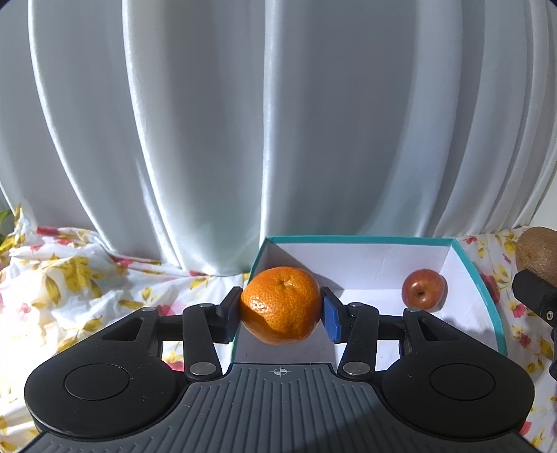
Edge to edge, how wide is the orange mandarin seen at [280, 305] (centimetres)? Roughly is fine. Approximately 4 cm.
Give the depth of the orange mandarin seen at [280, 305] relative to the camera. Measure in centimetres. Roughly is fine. Somewhere near 11 cm.
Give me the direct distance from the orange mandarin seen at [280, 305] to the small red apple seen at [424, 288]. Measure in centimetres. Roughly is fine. I'd say 30 cm.
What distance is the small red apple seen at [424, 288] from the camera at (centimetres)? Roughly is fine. 32 cm or so.
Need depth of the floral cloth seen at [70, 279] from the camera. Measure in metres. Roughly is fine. I'd estimate 0.31 m.
